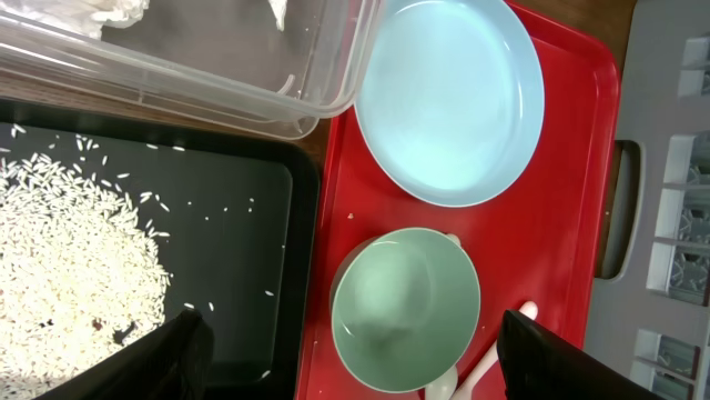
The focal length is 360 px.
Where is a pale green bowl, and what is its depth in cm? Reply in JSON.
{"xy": [405, 290], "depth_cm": 30.4}
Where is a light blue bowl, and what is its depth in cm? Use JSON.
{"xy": [449, 106], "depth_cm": 31.0}
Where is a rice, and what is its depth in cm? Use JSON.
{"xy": [82, 272], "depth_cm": 22.3}
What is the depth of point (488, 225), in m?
0.33
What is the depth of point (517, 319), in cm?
8.6
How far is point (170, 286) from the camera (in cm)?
24.3
